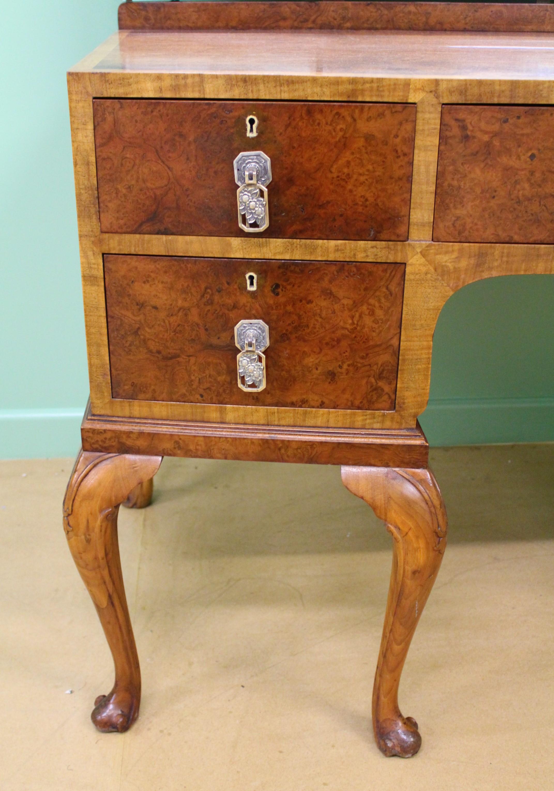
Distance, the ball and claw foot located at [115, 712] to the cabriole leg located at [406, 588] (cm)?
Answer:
39.4
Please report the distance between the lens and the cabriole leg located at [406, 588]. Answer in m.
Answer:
1.408
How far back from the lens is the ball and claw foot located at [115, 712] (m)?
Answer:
1.514
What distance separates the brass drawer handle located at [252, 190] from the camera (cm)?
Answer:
124.6
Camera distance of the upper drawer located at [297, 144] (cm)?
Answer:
123.5
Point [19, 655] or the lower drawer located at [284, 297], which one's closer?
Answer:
lower drawer located at [284, 297]
